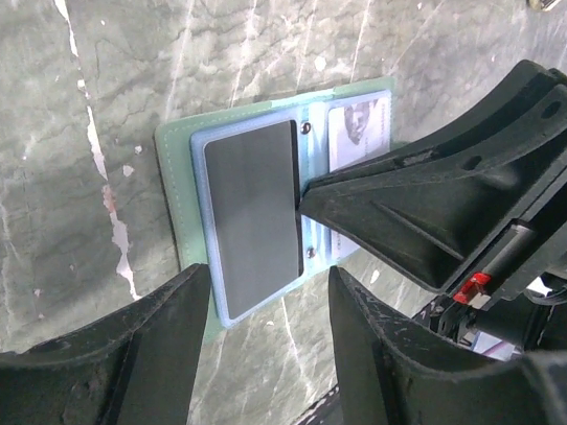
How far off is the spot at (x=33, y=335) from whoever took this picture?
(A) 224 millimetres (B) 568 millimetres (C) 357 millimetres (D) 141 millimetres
D
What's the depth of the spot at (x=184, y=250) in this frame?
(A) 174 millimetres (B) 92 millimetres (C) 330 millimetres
A
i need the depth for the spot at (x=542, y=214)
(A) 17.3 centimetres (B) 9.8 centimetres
A
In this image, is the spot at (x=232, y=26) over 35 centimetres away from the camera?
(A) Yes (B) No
B
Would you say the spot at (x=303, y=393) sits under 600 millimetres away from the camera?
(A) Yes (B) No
A
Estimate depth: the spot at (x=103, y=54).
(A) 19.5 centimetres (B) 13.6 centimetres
B
